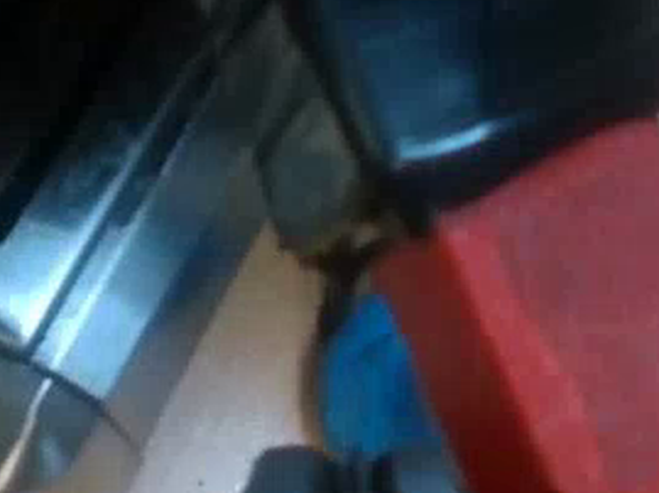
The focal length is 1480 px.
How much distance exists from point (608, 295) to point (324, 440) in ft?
0.66

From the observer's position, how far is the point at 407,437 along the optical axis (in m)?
0.26

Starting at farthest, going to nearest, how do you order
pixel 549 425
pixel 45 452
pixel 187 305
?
pixel 187 305 → pixel 45 452 → pixel 549 425

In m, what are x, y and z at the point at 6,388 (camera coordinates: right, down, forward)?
(-0.049, 0.021, 0.223)

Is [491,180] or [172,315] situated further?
[172,315]

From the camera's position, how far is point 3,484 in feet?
0.73

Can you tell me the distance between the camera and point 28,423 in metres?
0.22

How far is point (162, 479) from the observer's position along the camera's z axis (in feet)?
0.92

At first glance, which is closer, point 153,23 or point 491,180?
point 491,180

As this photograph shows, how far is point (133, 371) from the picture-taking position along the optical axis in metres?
0.24

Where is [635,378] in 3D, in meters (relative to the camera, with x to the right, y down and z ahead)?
(0.018, 0.008, 0.089)

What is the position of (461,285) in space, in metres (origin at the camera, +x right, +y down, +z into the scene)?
(0.008, 0.002, 0.089)

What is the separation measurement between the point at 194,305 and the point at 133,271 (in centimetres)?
2.5

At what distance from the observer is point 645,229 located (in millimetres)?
91

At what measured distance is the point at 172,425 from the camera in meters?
0.28

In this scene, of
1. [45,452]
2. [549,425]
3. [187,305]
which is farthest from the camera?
[187,305]

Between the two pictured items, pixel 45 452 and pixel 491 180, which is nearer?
pixel 491 180

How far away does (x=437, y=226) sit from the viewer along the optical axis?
0.294 ft

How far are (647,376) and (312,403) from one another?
0.20m

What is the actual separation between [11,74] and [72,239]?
0.03 meters

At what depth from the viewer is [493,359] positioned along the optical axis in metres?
0.09

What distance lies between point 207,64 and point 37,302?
0.158 ft
